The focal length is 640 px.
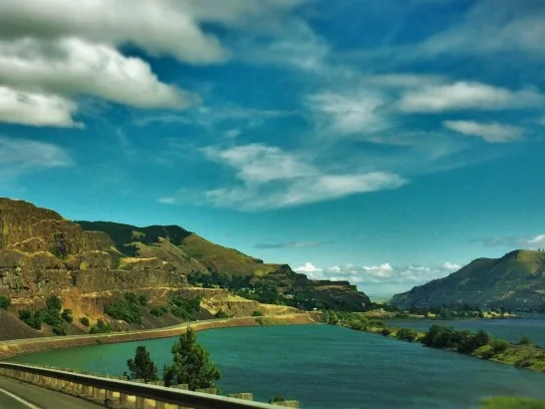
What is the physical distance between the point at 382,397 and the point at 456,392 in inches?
290

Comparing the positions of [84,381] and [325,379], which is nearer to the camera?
[84,381]

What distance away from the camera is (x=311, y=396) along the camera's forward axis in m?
61.4

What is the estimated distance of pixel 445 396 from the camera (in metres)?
61.1

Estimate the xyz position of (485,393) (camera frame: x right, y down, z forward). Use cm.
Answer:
(1977, 1765, 6157)

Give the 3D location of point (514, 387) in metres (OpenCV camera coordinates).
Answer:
(22.30, 16.97, 61.35)

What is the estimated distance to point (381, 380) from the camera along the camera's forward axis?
7679 centimetres

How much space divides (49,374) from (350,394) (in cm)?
4086

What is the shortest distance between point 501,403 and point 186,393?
21.8 feet

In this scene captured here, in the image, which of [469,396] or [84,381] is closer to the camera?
[84,381]

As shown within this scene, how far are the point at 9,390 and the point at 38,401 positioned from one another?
18.6 feet

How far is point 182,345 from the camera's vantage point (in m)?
70.5

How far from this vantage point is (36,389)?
26951 millimetres

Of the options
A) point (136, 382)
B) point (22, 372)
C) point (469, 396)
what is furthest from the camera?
point (469, 396)

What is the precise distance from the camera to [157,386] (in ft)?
53.5

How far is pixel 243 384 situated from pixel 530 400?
6157 centimetres

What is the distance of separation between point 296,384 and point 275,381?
3630 mm

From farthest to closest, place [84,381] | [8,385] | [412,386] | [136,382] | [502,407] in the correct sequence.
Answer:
[412,386]
[8,385]
[84,381]
[136,382]
[502,407]

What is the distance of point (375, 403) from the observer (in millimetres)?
57544

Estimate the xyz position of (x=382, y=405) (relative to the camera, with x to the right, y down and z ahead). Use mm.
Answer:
(9421, 17469, 56516)

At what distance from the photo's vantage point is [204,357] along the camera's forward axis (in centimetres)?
7029

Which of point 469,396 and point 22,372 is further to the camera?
point 469,396

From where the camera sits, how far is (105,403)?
20227mm
